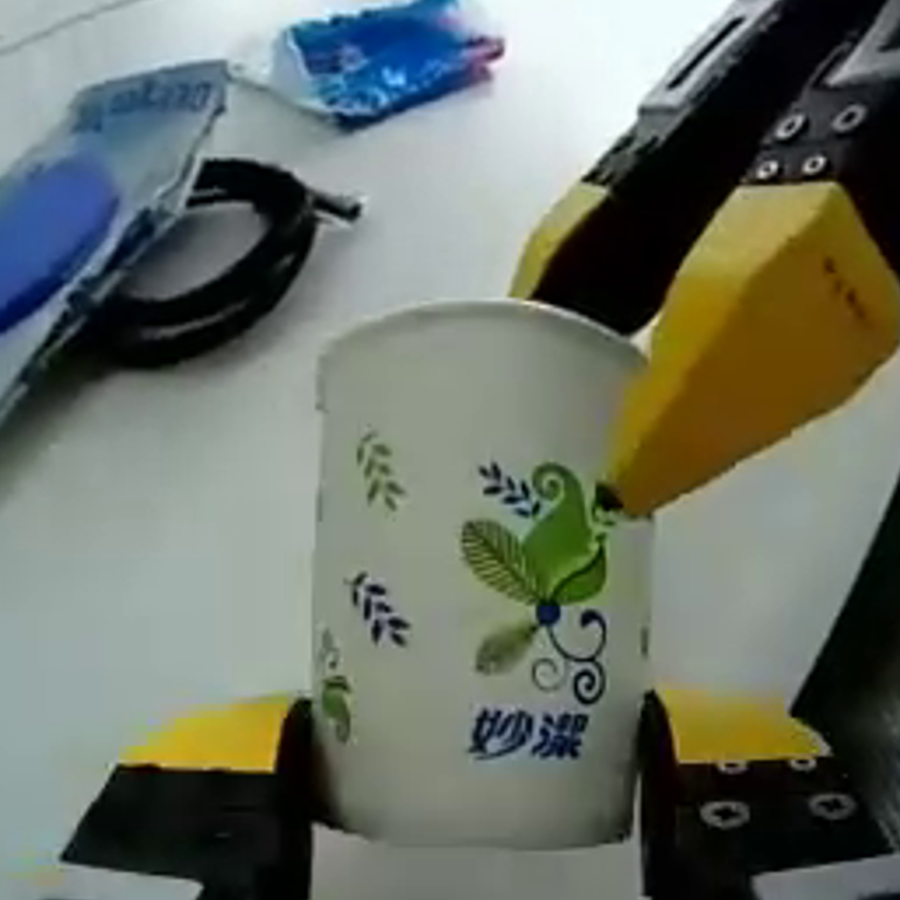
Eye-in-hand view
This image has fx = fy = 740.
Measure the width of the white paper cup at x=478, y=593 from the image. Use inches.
2.0 in
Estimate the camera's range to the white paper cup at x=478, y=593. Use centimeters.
9.3 cm
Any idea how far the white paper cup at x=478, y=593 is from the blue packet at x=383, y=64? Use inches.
13.4 in
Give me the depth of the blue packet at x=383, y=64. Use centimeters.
36.8 cm
